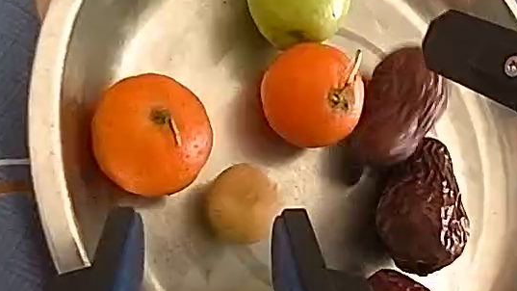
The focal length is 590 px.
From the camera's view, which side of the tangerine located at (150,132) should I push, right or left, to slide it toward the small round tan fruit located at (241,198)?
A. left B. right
A

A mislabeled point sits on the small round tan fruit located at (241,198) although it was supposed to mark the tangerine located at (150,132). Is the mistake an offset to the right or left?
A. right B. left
A

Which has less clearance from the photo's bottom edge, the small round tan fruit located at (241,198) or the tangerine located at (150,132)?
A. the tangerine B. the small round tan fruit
B

